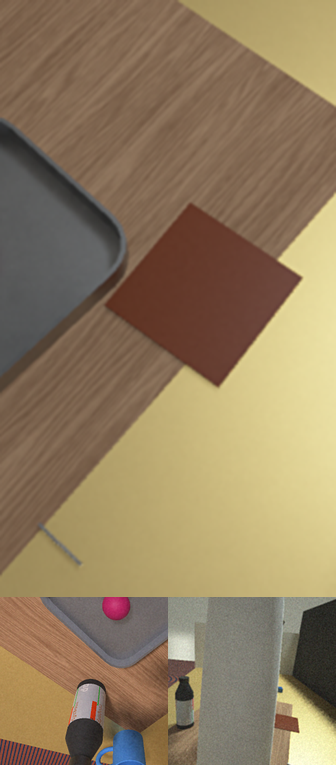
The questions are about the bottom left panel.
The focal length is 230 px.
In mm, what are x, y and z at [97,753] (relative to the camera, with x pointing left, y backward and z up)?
(-32, -544, -166)

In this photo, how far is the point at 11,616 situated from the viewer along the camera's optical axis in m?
0.376

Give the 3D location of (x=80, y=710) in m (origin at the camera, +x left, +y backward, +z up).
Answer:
(0.004, -0.359, -0.045)

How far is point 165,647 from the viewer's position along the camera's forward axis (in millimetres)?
371

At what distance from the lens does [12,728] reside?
0.523 meters

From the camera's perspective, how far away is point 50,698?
0.463 metres

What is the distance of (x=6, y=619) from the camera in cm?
37.9

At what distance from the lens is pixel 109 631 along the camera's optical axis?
14.36 inches

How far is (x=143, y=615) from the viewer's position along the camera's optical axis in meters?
0.342

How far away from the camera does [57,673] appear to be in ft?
1.400

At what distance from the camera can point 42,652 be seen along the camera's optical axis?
1.333ft
